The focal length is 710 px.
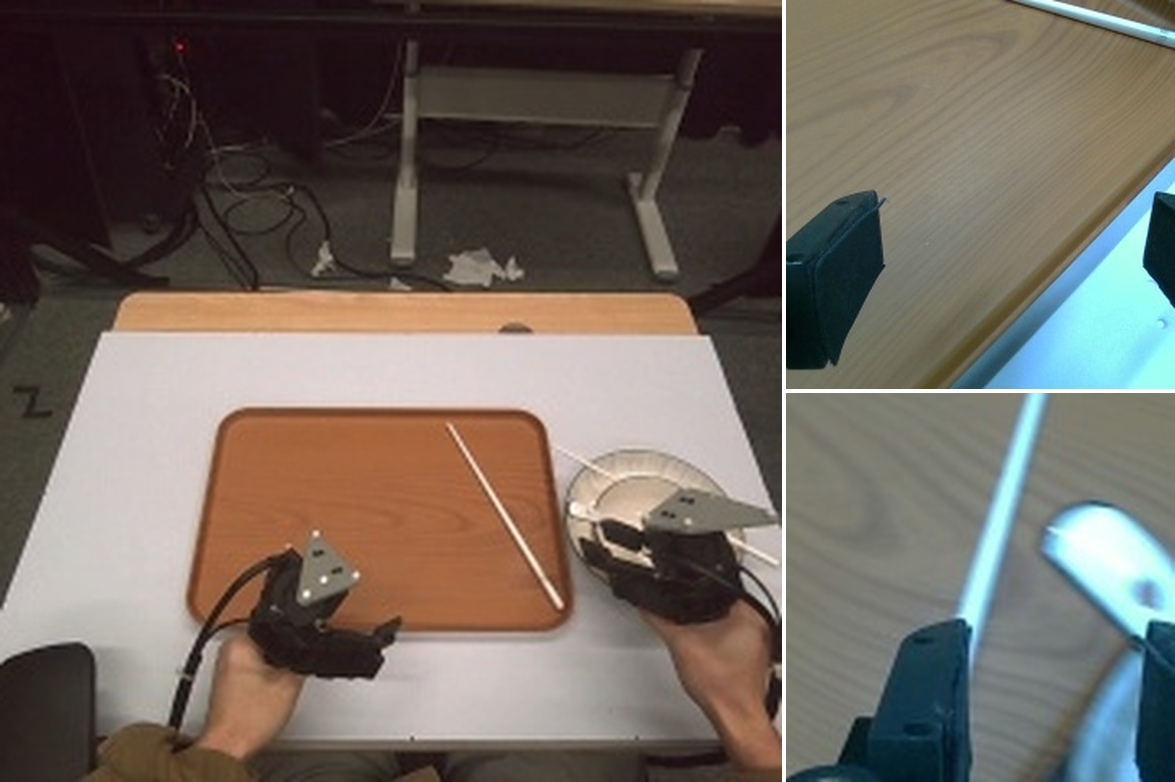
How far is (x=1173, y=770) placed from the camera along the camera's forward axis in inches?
3.32

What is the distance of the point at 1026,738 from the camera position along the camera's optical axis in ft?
0.642

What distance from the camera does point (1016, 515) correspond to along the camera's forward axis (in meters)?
0.249

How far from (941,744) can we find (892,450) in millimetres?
210

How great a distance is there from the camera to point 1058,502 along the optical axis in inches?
9.92

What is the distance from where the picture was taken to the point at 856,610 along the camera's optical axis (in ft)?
0.741

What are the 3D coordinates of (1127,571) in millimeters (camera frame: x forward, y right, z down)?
(127, 26, -3)

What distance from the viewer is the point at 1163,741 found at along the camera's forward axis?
8.8cm

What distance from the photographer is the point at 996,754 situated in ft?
0.632

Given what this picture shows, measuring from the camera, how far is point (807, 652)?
0.216m

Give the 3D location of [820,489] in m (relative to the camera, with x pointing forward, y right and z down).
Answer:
(0.260, -0.057, -0.035)

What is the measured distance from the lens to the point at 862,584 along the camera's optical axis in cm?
23.2

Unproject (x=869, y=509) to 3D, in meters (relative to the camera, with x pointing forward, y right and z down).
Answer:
(0.253, -0.039, -0.027)
